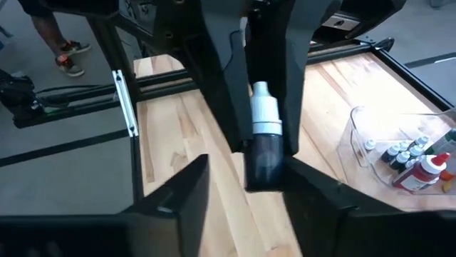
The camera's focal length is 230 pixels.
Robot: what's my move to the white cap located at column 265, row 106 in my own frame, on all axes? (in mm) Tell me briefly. Head 6 millimeters right, 29 millimeters up and 1 millimeter back.
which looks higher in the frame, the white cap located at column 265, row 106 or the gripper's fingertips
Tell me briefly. The white cap located at column 265, row 106 is higher in the frame.
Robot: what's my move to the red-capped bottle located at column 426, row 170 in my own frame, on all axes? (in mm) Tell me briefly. Head 316 millimeters right, 144 millimeters down and 232 millimeters forward.
